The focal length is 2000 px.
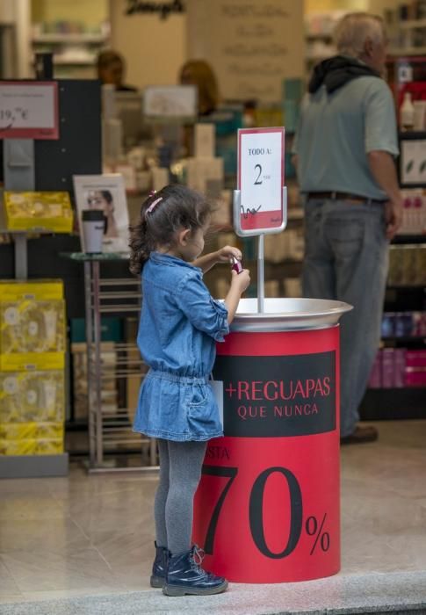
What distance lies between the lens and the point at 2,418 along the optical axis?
8.52m

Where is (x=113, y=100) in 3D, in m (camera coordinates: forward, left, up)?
(12.64, 0.63, 1.31)

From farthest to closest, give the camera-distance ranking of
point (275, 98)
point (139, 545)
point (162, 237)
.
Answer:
point (275, 98) → point (139, 545) → point (162, 237)

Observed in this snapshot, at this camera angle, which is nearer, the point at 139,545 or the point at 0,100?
the point at 139,545

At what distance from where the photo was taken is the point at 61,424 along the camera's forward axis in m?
8.58

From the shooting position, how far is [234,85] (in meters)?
19.2

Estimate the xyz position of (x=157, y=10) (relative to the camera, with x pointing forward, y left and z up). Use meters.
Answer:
(24.79, 0.69, 3.69)

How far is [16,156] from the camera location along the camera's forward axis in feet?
29.6

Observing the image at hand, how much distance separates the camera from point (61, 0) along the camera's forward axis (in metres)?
24.8

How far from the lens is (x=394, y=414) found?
34.0ft

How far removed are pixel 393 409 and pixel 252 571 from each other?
443cm

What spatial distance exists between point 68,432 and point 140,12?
1552 centimetres

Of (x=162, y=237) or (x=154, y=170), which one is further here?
(x=154, y=170)

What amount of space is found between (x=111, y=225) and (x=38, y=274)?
559 mm

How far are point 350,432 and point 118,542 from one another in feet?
8.51

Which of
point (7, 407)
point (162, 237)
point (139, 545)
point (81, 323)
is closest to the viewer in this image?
point (162, 237)

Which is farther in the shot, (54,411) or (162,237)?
(54,411)

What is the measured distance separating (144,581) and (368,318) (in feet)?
10.2

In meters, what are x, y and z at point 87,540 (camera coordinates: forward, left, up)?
(7.10, 0.45, -0.83)

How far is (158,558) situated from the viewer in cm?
613

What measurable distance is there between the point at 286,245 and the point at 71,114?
2457 mm

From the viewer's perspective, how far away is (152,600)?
19.2 feet

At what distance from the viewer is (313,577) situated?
20.0 feet
